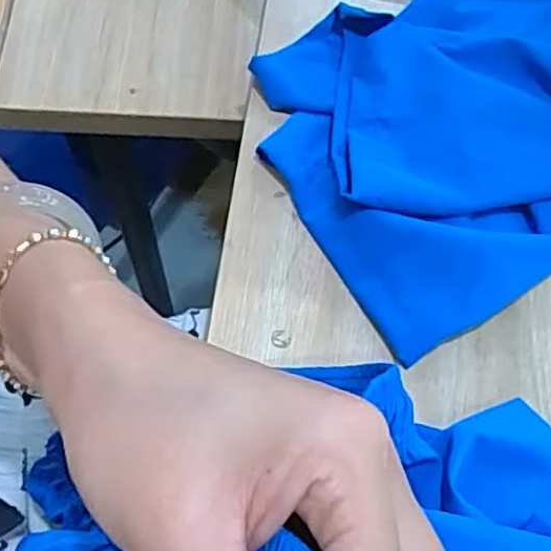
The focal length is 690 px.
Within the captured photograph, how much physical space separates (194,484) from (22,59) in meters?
0.479

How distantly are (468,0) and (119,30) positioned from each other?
0.915 feet

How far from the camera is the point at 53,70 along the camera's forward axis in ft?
1.779

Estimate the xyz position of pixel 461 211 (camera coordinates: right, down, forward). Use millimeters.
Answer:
(118, -40, 429)

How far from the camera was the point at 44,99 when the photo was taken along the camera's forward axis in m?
0.524

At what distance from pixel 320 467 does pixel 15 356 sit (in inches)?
4.56

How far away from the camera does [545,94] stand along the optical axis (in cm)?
45.1

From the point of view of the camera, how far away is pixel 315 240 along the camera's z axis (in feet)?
1.445

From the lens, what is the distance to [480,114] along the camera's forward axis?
17.66 inches

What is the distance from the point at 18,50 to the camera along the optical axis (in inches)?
21.67

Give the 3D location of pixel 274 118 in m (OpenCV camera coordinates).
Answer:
(0.000, -0.109, 0.482)

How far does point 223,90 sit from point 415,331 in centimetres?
25.9

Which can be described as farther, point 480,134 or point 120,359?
point 480,134

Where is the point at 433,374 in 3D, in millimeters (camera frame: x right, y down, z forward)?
(94, 59, 403)

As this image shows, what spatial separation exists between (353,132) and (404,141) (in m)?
0.034

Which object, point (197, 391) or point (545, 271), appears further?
point (545, 271)

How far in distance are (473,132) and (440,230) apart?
81mm

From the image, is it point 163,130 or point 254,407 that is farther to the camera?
point 163,130

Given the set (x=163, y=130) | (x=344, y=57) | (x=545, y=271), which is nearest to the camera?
(x=545, y=271)

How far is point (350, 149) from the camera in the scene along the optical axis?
449 mm

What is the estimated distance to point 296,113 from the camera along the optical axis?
0.476m

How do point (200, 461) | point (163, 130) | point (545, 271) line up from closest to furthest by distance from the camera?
point (200, 461)
point (545, 271)
point (163, 130)

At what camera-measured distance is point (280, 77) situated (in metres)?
0.484
